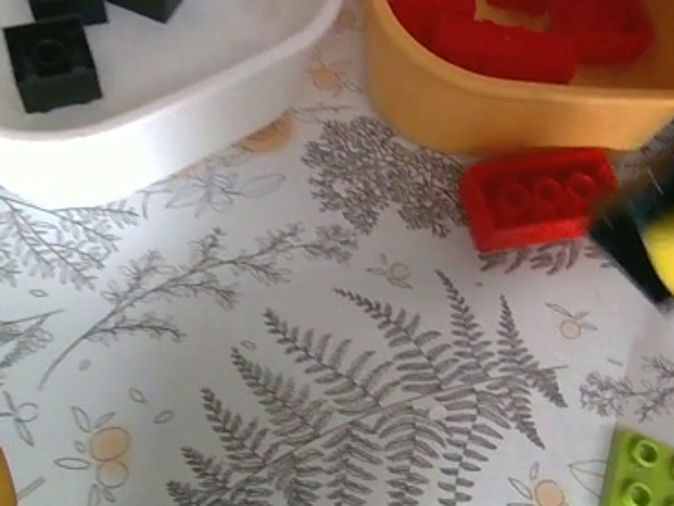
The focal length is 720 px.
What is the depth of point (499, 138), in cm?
30.1
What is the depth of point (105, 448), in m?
0.240
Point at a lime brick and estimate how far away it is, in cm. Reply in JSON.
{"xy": [662, 492], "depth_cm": 25.3}
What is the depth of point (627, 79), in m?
0.358
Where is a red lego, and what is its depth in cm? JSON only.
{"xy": [522, 200], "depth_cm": 29.5}
